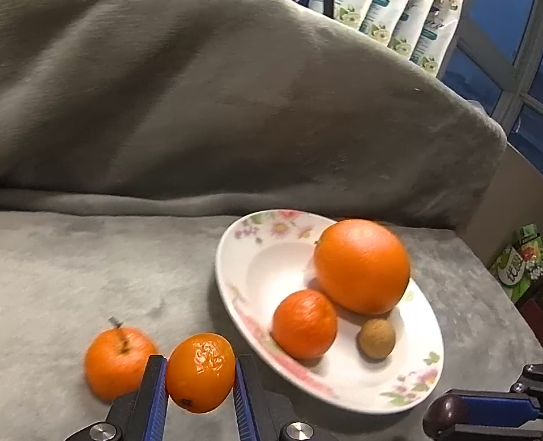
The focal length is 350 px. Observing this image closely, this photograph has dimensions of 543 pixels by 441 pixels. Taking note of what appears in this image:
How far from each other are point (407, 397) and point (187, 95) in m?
0.25

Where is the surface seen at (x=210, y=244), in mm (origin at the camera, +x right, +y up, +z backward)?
(-47, -18, -263)

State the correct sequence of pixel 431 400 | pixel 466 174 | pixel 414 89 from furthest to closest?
pixel 466 174 → pixel 414 89 → pixel 431 400

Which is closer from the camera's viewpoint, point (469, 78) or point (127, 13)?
point (127, 13)

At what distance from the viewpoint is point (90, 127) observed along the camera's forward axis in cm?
21.7

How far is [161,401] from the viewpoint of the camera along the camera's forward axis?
88 millimetres

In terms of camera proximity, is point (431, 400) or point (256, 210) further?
point (256, 210)

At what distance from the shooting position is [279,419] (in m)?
0.08

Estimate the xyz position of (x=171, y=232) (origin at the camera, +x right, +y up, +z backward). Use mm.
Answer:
(-76, -8, -258)

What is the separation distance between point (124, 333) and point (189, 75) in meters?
0.18

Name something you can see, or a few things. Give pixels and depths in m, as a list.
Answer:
- small mandarin (201, 373): 0.098 m
- floral plate (327, 393): 0.157 m
- stemmed mandarin (118, 362): 0.130 m
- grey blanket (95, 87): 0.193 m

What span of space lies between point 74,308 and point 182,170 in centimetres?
14.5

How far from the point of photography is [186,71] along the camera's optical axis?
0.23 meters

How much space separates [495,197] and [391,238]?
1.579ft

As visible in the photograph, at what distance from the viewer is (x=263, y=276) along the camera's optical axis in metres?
0.24

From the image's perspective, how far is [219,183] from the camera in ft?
0.99

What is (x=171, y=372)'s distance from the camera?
0.10 metres

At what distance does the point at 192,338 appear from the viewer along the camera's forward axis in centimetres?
10.9
